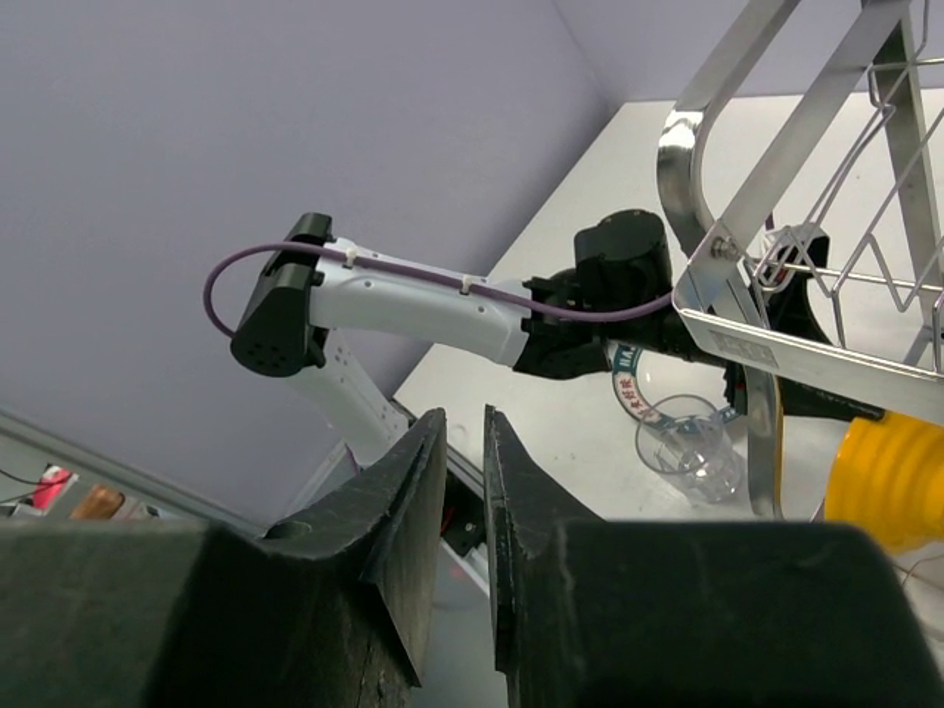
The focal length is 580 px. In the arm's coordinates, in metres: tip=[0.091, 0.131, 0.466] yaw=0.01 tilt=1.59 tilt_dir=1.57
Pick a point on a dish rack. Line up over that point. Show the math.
Dish rack: at (739, 264)
Where the gripper would land: below the picture
Offset right in the picture ≈ 0.068 m
Offset up in the picture ≈ 0.149 m
Picture right, in the arm's axes = (cos(yaw), sin(yaw)) = (cos(0.01), sin(0.01)) = (1.000, 0.010)
Picture up, in the arm's axes = (-sin(yaw), cos(yaw)) = (-0.010, 1.000)
Move = offset right · picture right + offset up · picture up = 0.068 · (1.000, 0.010) + 0.149 · (-0.010, 1.000) = (0.067, 0.150) m
New position = tip + move = (0.091, 0.131) + (0.067, 0.150) = (0.158, 0.281) m
Distance to move = √(0.067² + 0.150²) = 0.164 m
Lined up to begin with (within 0.02 m)? 0.164 ≥ 0.02, so no
